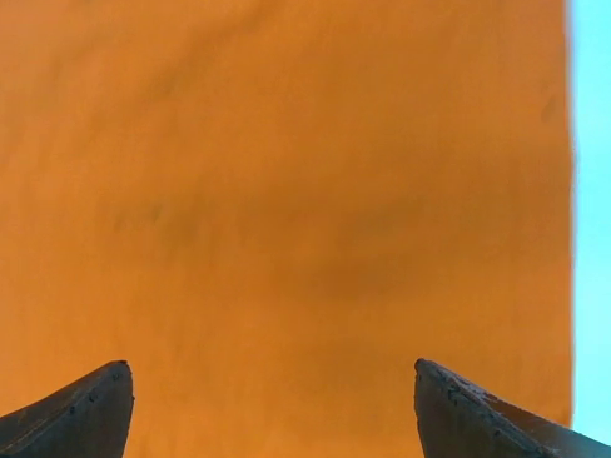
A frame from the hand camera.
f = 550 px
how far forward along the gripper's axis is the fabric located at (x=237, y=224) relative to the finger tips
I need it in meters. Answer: 0.08 meters
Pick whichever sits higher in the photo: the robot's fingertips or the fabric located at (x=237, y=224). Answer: the fabric located at (x=237, y=224)
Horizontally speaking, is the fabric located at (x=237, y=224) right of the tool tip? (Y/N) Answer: N
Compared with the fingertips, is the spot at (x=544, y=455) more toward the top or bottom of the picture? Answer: bottom
